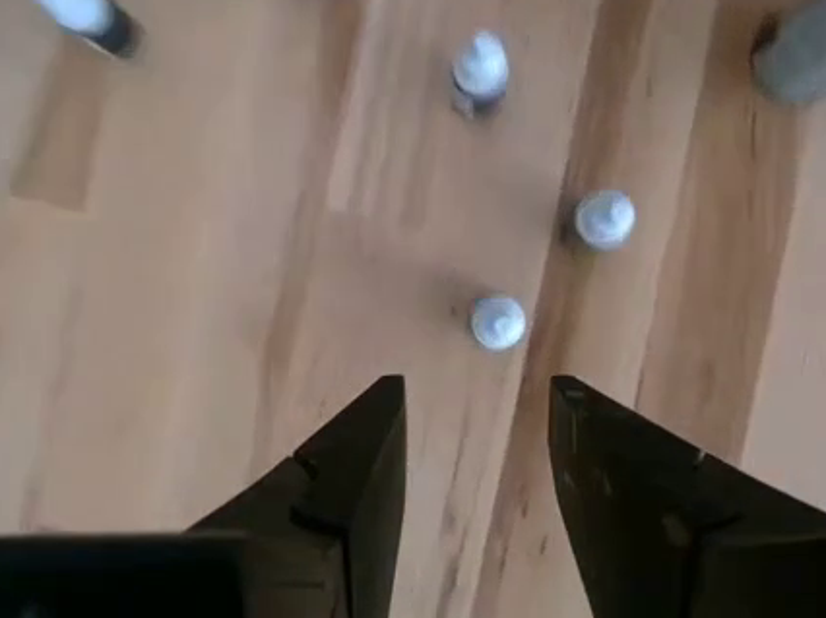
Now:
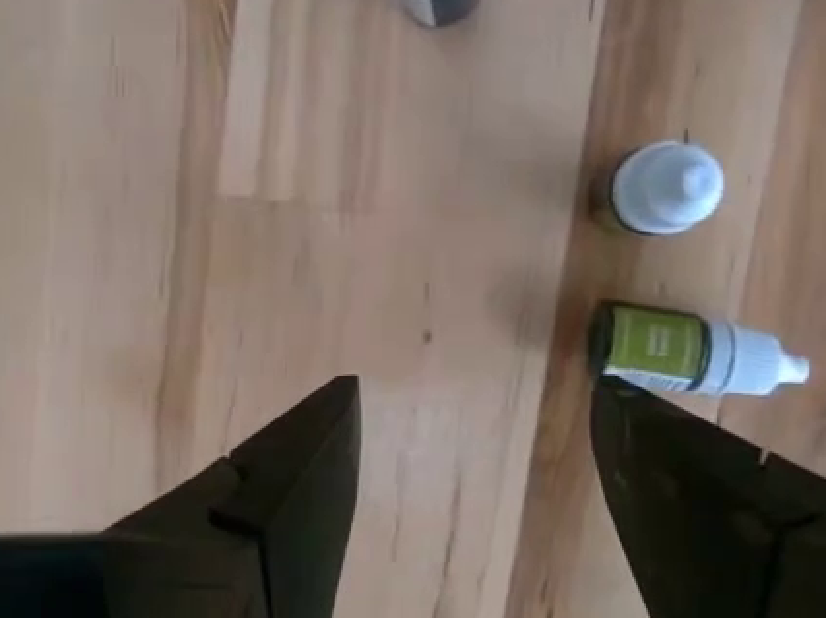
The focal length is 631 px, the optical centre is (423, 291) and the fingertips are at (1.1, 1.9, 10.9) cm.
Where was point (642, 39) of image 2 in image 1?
[598, 137]
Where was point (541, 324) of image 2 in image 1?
[528, 304]
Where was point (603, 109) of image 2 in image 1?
[573, 174]
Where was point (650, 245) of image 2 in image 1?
[599, 257]
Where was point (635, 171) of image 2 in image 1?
[586, 206]
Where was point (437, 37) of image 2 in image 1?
[472, 127]
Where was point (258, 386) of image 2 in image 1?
[336, 346]
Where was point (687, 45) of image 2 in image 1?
[624, 140]
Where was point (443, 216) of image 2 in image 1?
[468, 233]
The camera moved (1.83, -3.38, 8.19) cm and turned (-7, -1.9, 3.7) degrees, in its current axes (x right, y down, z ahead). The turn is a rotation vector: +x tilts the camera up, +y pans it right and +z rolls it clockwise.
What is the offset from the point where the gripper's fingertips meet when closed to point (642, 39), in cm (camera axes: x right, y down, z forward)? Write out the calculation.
Same point in image 1: (598, 137)
Lens distortion: small
Corrected for the turn = (598, 137) rotated by (7, 1.9, -3.7) degrees = (615, 38)
Shift in x = 615 − 642 = -27 px
Pixels from centre = 615 − 423 = 192 px
Depth = (focal length × move right − pixels from centre × move ahead) / shift = (631 × 1.83 − 192 × 8.19) / (-27) = (1154.73 − 1572.48) / (-27) = -417.75 / (-27) = 15.5 cm
Right of the camera = (x − centre x) × depth / focal length = (642 − 423) × 15.5 / 631 = 5.4 cm
Down from the camera = (y − centre y) × depth / focal length = (39 − 291) × 15.5 / 631 = -6.2 cm
From the fingertips = (right, down, depth) − fingertips = (5.4, -6.2, 15.5) − (1.1, 1.9, 10.9) = (4.3, -8.1, 4.6) cm
Between the fingers? no
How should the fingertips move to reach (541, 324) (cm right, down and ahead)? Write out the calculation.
Same point in image 1: (528, 304)
Lens distortion: small
Corrected for the turn = (528, 304) rotated by (7, 1.9, -3.7) degrees = (548, 219)
Shift in y = 219 − 324 = -105 px
Pixels from centre = 219 − 291 = -72 px
Depth = (focal length × move down − pixels from centre × move ahead) / shift = (631 × (-3.38) − (-72) × 8.19) / (-105) = (-2132.78 − (-589.68)) / (-105) = -1543.1 / (-105) = 14.7 cm
Right of the camera = (x − centre x) × depth / focal length = (541 − 423) × 14.7 / 631 = 2.7 cm
Down from the camera = (y − centre y) × depth / focal length = (324 − 291) × 14.7 / 631 = 0.8 cm
From the fingertips = (right, down, depth) − fingertips = (2.7, 0.8, 14.7) − (1.1, 1.9, 10.9) = (1.6, -1.1, 3.8) cm
Between the fingers? no
